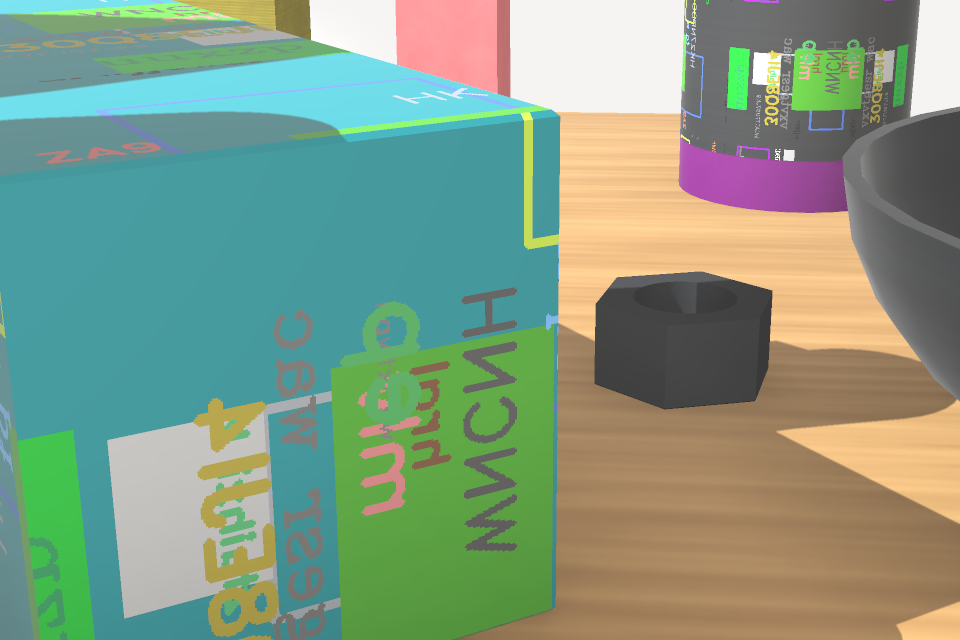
the surface at (339, 619) ↔ the nut located at (682, 343) distance: 11 cm
depth of the nut located at (682, 343): 28 cm
the surface at (339, 619) depth estimate: 19 cm
nearer to lens (the surface at (81, 67) / the surface at (267, 326)): The surface at (267, 326)
camera proximity the surface at (188, 0) vs the surface at (56, 38): The surface at (56, 38)
more distant: the surface at (494, 128) or the surface at (709, 177): The surface at (709, 177)
